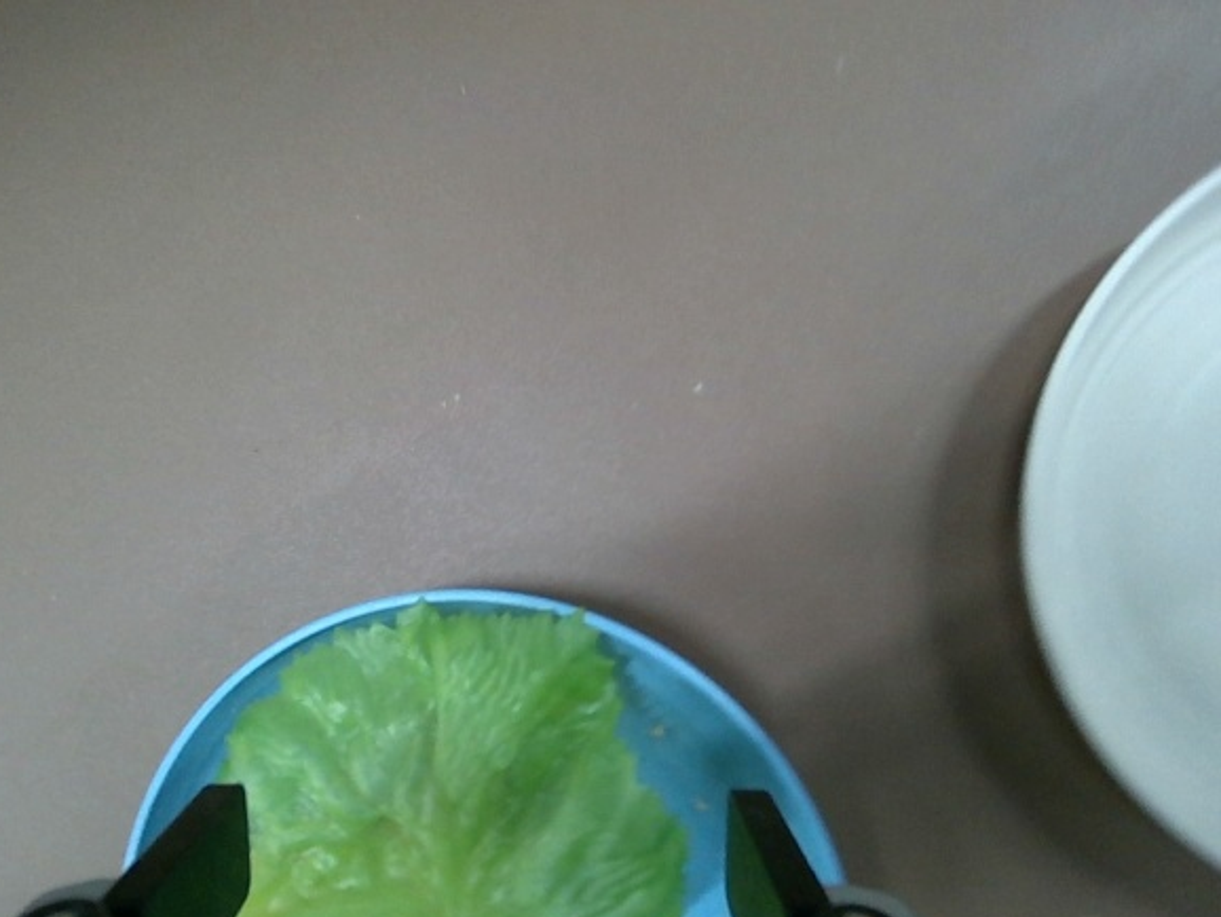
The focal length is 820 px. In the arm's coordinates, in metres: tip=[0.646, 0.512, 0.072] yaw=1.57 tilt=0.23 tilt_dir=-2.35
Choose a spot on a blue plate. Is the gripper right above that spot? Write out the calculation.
Blue plate: pixel (702, 749)
Where the gripper would land: (537, 751)
Offset right in the image ~ 0.042 m
Offset up in the image ~ -0.003 m
Image right, in the arm's axes = (cos(yaw), sin(yaw)) = (cos(1.57), sin(1.57)) = (0.001, 1.000)
Image up, in the arm's axes = (-sin(yaw), cos(yaw)) = (-1.000, 0.001)
Move = offset right * image right + offset up * image up = 0.042 * (0.001, 1.000) + (-0.003) * (-1.000, 0.001) = (0.003, 0.042) m
New position = tip + move = (0.646, 0.512) + (0.003, 0.042) = (0.649, 0.554) m
Length of the move = sqrt(0.003**2 + 0.042**2) = 0.042 m
Lined up (within 0.02 m)? 0.042 >= 0.02, so no
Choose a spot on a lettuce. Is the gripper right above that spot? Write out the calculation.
Lettuce: pixel (463, 850)
Where the gripper would land: (537, 751)
Offset right in the image ~ -0.018 m
Offset up in the image ~ -0.024 m
Image right, in the arm's axes = (cos(yaw), sin(yaw)) = (cos(1.57), sin(1.57)) = (0.001, 1.000)
Image up, in the arm's axes = (-sin(yaw), cos(yaw)) = (-1.000, 0.001)
Move = offset right * image right + offset up * image up = -0.018 * (0.001, 1.000) + (-0.024) * (-1.000, 0.001) = (0.024, -0.018) m
New position = tip + move = (0.646, 0.512) + (0.024, -0.018) = (0.670, 0.494) m
Length of the move = sqrt(0.024**2 + (-0.018)**2) = 0.030 m
Lined up (within 0.02 m)? 0.030 >= 0.02, so no
